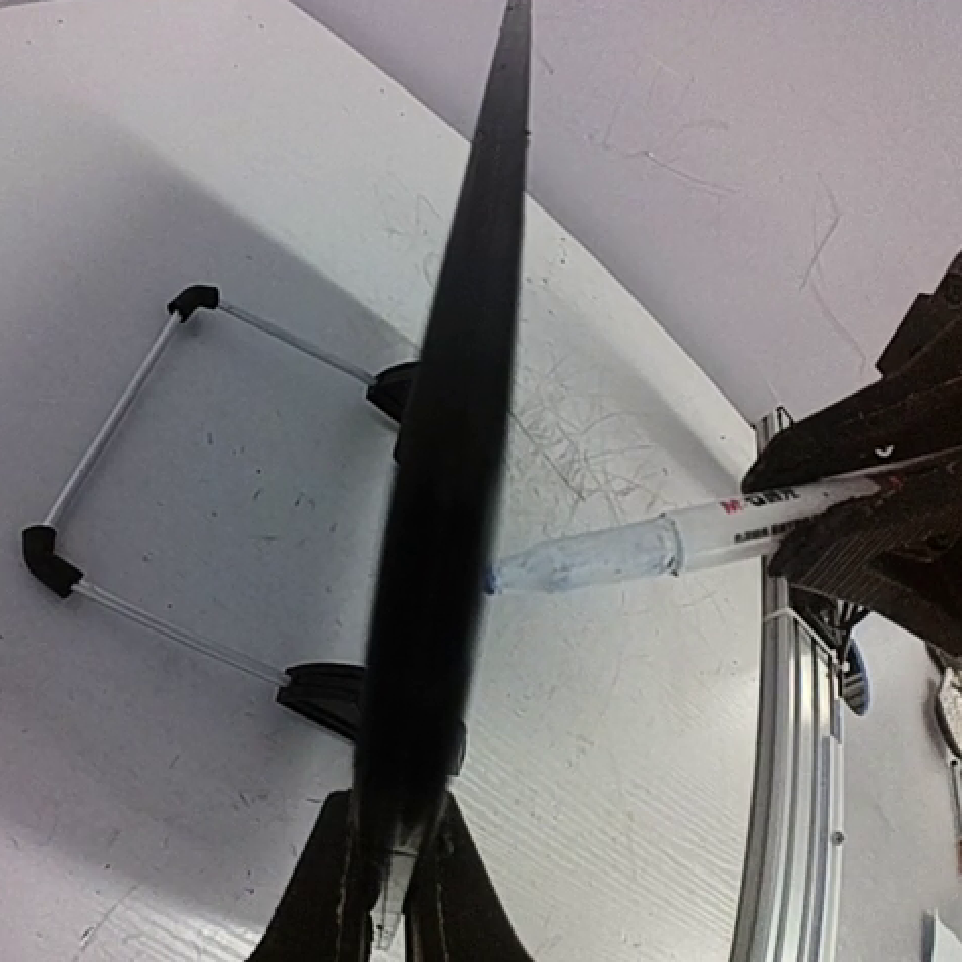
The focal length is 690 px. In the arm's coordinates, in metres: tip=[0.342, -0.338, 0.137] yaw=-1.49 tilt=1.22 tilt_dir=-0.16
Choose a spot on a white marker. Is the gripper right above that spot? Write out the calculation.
White marker: at (718, 533)
Going straight down, the gripper lands at: (160, 867)
Offset right in the image ~ 0.026 m
Offset up in the image ~ 0.032 m
Image right, in the arm's axes = (cos(yaw), sin(yaw)) = (cos(-1.49), sin(-1.49)) = (0.081, -0.997)
Image up, in the arm's axes = (-sin(yaw), cos(yaw)) = (0.997, 0.081)
Move = offset right * image right + offset up * image up = 0.026 * (0.081, -0.997) + 0.032 * (0.997, 0.081) = (0.034, -0.023) m
New position = tip + move = (0.342, -0.338) + (0.034, -0.023) = (0.376, -0.361) m
Length of the move = sqrt(0.034**2 + (-0.023)**2) = 0.041 m
Lined up (within 0.02 m)? 0.041 >= 0.02, so no
